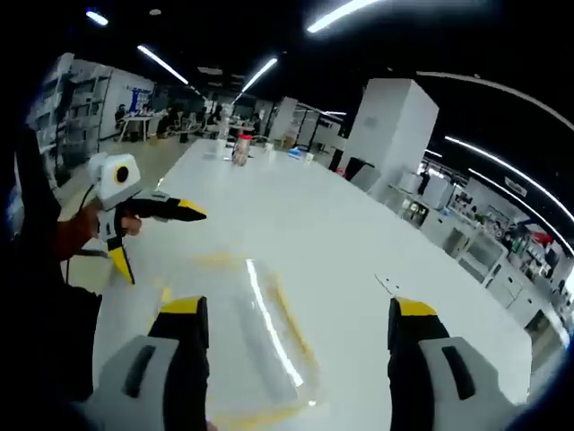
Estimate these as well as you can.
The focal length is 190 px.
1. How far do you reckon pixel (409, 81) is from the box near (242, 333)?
Looks like 11.5 feet.
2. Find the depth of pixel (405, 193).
Roughly 7.5 feet from the viewpoint.
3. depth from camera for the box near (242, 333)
Approximately 0.7 feet.
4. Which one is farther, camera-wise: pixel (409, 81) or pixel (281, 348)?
I'd go with pixel (409, 81).
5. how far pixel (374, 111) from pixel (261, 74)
Somewhere around 11.3 feet.
